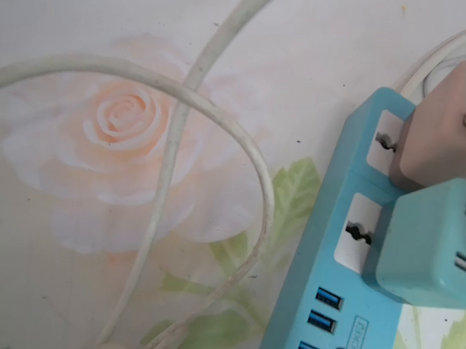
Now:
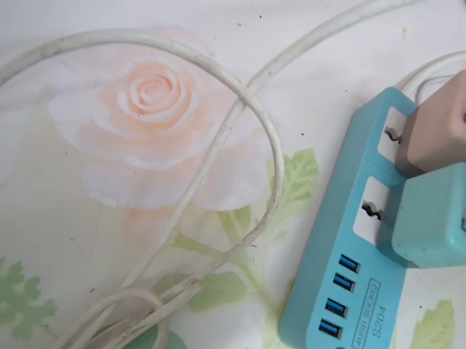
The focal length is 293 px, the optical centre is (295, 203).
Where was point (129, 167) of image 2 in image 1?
[103, 205]
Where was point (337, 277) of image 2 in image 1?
moved
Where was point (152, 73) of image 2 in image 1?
[121, 92]
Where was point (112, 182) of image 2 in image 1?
[85, 225]
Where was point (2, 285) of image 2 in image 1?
out of view
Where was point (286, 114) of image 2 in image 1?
[278, 121]
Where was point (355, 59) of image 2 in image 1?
[351, 48]
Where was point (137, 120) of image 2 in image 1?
[108, 149]
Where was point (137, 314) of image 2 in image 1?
out of view
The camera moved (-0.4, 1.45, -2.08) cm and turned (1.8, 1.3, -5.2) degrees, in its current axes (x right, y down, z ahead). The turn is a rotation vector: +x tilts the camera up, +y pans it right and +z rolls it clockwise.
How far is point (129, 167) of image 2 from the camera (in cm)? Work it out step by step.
Match in image 1: (103, 205)
Lens distortion: small
With the camera's turn undone = (103, 205) rotated by (-1.8, -1.3, 5.2) degrees = (94, 196)
Parallax in x = 94 - 129 = -35 px
Pixels from centre = 94 - 295 = -201 px
Depth = (focal length · move right - pixels from centre · move ahead) / parallax = (293 · (-0.4) - (-201) · (-2.08)) / (-35) = (-117.2 - 418.08) / (-35) = -535.28 / (-35) = 15.3 cm
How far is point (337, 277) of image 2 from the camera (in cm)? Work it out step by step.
Match in image 1: it moved, so can't triangulate
Depth by eye ≈ 15.1 cm
